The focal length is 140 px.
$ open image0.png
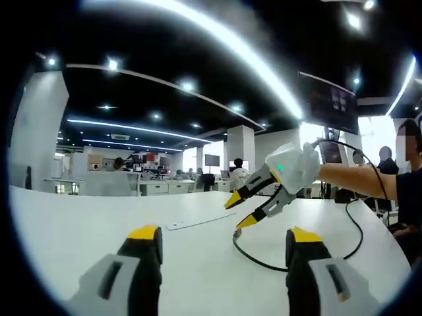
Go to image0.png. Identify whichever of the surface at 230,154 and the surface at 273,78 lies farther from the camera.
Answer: The surface at 230,154
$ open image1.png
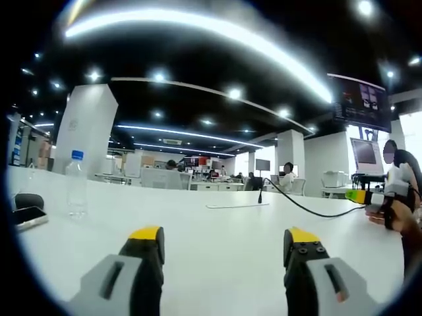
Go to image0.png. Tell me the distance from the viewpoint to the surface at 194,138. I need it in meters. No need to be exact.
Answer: 5.8 metres
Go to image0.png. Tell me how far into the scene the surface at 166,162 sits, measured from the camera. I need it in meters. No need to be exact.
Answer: 5.3 metres
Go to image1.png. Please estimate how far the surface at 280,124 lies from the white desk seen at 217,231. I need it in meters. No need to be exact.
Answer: 4.8 metres
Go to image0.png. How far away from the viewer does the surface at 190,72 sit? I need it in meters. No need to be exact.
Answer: 2.4 metres
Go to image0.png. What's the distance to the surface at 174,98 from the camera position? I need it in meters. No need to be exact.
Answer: 3.3 metres
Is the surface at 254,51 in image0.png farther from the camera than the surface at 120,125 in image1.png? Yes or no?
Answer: No
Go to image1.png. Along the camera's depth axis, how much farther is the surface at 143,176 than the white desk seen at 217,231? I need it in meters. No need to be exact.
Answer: 0.7 metres
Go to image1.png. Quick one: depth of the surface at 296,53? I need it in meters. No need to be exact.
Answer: 1.5 metres
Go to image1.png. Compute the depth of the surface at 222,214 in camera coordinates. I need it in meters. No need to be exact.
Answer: 0.4 metres
